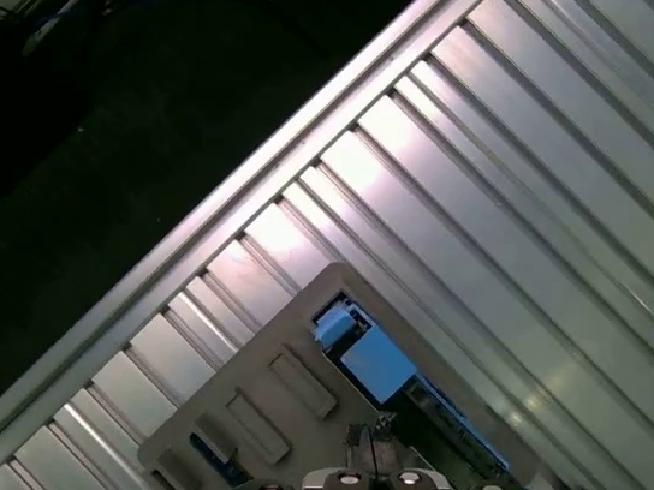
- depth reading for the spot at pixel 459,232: 357mm
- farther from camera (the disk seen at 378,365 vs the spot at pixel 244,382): The spot at pixel 244,382
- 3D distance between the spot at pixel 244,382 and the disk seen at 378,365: 174mm
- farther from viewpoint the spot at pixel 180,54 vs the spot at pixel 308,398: The spot at pixel 180,54
